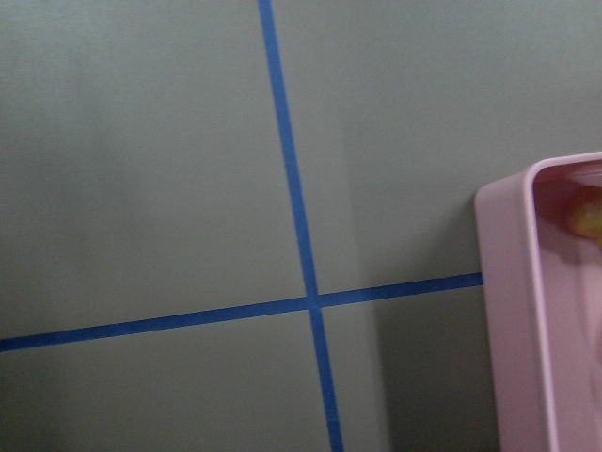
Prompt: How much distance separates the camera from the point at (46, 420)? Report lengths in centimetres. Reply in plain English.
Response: Depth: 34.7 cm.

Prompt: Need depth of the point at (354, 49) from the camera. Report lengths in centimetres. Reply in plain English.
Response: 32.3 cm from the camera.

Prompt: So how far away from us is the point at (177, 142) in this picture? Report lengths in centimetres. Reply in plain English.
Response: 33.1 cm or so.

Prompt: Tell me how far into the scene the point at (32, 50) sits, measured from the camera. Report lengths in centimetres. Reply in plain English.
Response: Roughly 33.2 cm.

